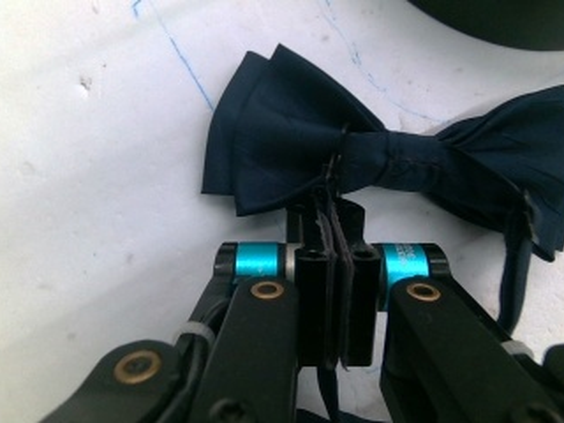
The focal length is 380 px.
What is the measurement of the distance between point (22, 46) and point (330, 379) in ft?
0.472

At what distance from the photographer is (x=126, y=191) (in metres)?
0.122

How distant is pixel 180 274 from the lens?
0.388 ft

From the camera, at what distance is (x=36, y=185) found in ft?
0.396

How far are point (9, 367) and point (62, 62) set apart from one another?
98 millimetres

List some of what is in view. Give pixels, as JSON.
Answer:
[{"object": "dark navy bow tie", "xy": [404, 159]}]

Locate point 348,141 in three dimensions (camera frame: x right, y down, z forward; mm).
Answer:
(16, -17, 95)

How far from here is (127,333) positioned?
114 mm

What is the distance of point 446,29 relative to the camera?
5.57 inches

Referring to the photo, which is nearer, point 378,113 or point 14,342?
point 14,342

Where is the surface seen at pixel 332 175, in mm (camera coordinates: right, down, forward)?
(13, -9, 98)

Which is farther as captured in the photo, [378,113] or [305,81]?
[378,113]

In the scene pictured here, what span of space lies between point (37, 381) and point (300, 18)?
0.475ft

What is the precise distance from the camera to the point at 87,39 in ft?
0.431

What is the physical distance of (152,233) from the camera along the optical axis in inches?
4.72

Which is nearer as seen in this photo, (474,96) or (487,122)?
(487,122)

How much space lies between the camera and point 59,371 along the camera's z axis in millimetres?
111
